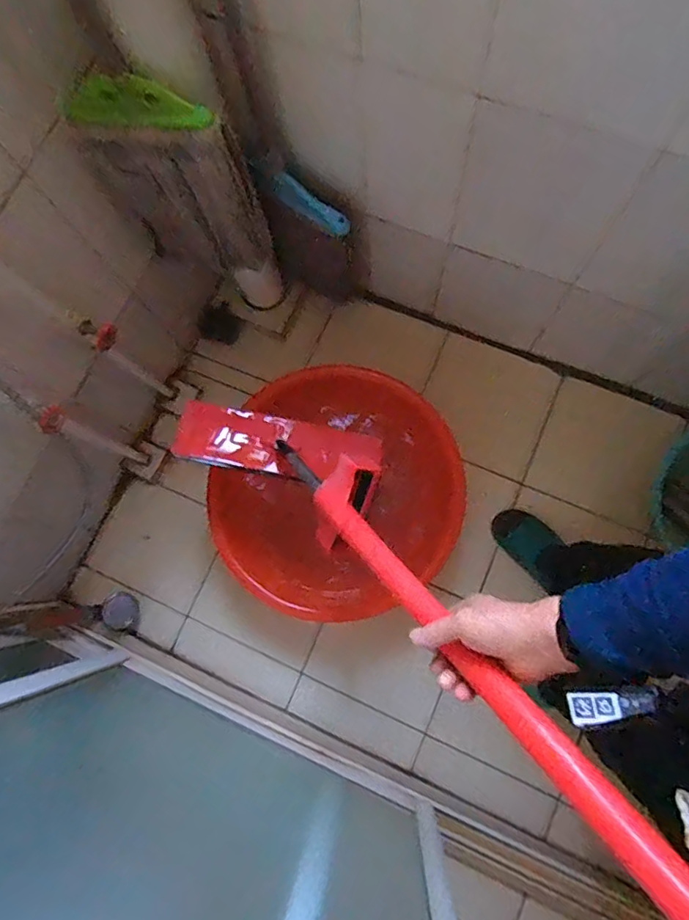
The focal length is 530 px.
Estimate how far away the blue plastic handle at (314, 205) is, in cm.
94.2
